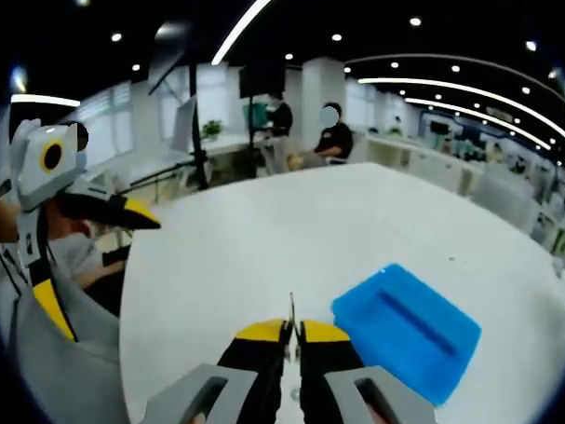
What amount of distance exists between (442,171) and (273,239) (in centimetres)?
235.0

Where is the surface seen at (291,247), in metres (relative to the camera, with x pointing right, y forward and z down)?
(0.018, 0.374, 0.068)

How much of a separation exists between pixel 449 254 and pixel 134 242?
2.449 feet

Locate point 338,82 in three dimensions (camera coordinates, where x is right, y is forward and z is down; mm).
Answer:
(1010, 3025, -2451)

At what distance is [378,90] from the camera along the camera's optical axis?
160.92 inches

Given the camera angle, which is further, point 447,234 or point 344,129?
point 344,129

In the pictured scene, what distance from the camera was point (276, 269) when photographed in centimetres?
31.9

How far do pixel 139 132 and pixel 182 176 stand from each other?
2349 millimetres

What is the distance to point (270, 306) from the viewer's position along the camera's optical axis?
0.25m

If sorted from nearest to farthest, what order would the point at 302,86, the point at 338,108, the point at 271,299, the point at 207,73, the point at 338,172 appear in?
1. the point at 271,299
2. the point at 338,172
3. the point at 338,108
4. the point at 207,73
5. the point at 302,86

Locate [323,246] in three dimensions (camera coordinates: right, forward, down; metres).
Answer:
(0.079, 0.370, 0.066)

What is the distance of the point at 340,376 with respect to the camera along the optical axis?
4.6 cm

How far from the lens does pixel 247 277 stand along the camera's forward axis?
0.30 m

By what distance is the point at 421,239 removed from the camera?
37.0 centimetres

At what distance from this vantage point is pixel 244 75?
1.59 metres

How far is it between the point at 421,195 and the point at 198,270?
0.75 m

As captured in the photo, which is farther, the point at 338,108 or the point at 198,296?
the point at 338,108

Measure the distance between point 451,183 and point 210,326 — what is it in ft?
8.24

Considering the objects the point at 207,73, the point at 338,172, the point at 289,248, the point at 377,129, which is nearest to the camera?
the point at 289,248

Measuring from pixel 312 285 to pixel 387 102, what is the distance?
18.955ft

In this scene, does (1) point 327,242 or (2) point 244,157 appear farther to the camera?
(2) point 244,157

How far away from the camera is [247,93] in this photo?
5.363ft

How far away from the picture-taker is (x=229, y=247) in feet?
1.24
